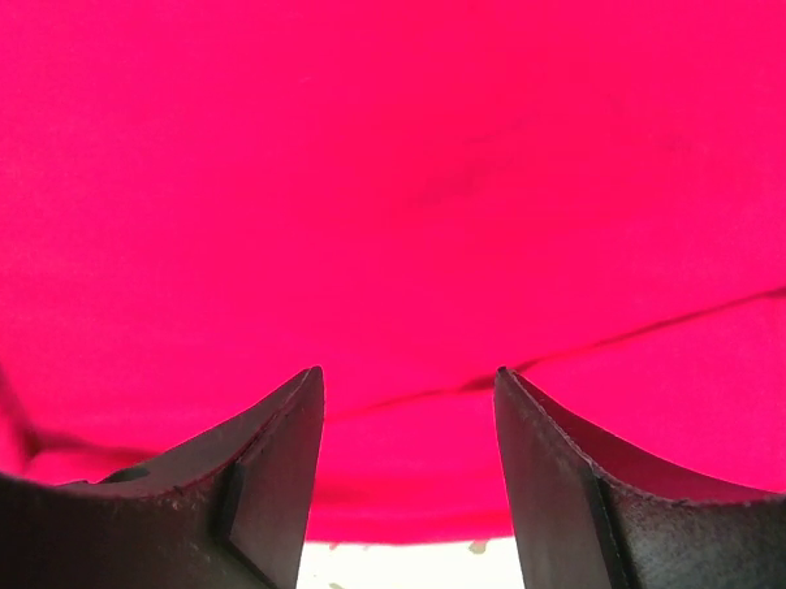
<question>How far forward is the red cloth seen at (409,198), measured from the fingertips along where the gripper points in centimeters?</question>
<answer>6.8 centimetres</answer>
